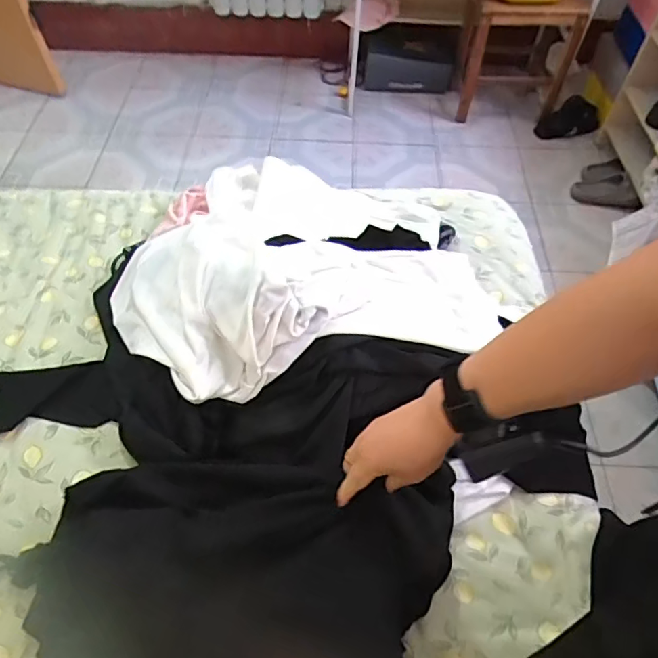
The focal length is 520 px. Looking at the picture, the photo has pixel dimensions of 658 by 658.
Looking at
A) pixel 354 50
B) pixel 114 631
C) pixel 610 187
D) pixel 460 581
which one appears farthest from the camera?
pixel 354 50

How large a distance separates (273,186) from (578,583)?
2.357ft

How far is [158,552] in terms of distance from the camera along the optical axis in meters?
0.554

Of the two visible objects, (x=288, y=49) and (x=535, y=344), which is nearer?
(x=535, y=344)

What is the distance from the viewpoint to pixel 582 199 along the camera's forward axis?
5.644ft

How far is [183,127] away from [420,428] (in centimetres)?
177.9

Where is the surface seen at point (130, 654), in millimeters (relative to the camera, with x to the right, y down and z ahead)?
(-195, 319, 509)

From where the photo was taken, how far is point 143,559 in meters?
0.550

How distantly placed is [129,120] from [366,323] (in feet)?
5.397

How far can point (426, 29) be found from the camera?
1.899m

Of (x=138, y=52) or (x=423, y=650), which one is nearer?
(x=423, y=650)

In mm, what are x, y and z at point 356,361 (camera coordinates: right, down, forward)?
(33, 39, 630)

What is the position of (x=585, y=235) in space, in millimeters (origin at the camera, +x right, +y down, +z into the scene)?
(791, -289, 1605)

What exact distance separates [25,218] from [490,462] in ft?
2.823

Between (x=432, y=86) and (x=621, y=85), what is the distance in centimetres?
67.0

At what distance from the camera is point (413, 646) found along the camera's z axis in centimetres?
53.9

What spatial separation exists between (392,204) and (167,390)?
48.7 cm

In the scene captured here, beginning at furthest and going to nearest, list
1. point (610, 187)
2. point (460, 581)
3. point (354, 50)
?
1. point (354, 50)
2. point (610, 187)
3. point (460, 581)

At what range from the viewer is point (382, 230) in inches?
31.87

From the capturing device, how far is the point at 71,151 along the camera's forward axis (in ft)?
6.045

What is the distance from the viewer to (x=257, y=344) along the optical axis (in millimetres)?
632

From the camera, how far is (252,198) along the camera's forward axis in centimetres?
88.4

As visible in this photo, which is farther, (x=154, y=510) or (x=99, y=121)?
(x=99, y=121)
